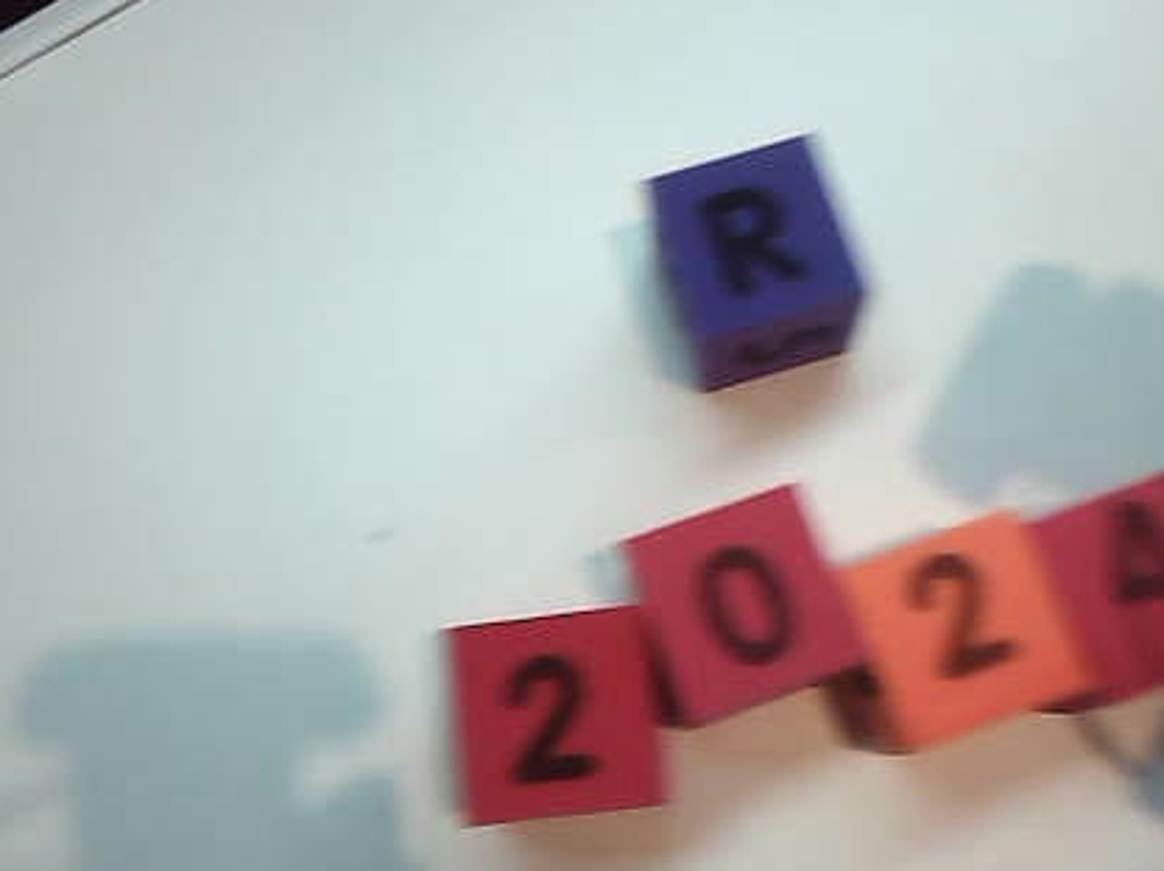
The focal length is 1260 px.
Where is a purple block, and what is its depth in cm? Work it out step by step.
Pixel: (757, 266)
Endpoints: (727, 156), (788, 368)
Apparent span = √((788 − 727)² + (368 − 156)²) = 221 px
True span ≈ 6.6 cm
Distance from the camera = focal length × true span / apparent span = 1260 × 6.6 / 221 = 37.6 cm
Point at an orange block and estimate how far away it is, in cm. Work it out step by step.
Pixel: (970, 637)
Endpoints: (873, 662), (1057, 596)
Apparent span = √((1057 − 873)² + (662 − 596)²) = 195 px
True span ≈ 5.1 cm
Distance from the camera = focal length × true span / apparent span = 1260 × 5.1 / 195 = 33.0 cm
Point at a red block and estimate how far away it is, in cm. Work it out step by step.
Pixel: (554, 690)
Endpoints: (458, 726), (655, 704)
Apparent span = √((655 − 458)² + (726 − 704)²) = 198 px
True span ≈ 5.0 cm
Distance from the camera = focal length × true span / apparent span = 1260 × 5.0 / 198 = 31.8 cm
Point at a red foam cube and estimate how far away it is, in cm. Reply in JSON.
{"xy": [1143, 565], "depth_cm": 33.3}
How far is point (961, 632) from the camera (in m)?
0.33
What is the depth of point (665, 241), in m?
0.35
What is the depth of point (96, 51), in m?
0.41
